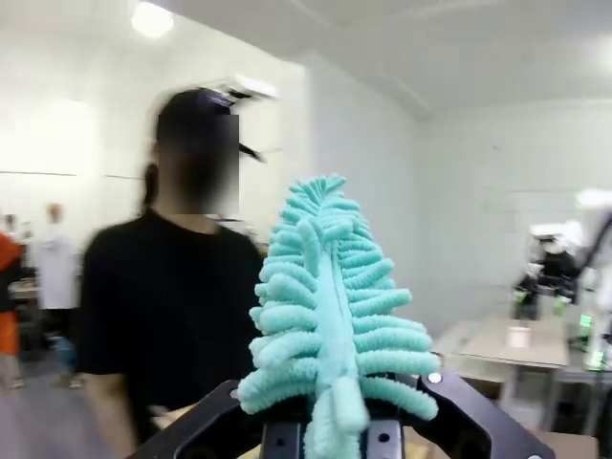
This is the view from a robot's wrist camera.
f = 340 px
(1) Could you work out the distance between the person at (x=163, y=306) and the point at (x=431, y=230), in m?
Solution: Around 3.058 m.
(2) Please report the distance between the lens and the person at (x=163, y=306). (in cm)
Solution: Around 57.5 cm.
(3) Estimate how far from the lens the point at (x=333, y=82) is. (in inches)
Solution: Around 82.3 in.
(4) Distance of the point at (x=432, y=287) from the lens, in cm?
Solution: Around 328.3 cm.
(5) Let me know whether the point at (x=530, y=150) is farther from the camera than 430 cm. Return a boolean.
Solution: False
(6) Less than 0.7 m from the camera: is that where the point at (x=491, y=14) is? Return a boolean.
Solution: False
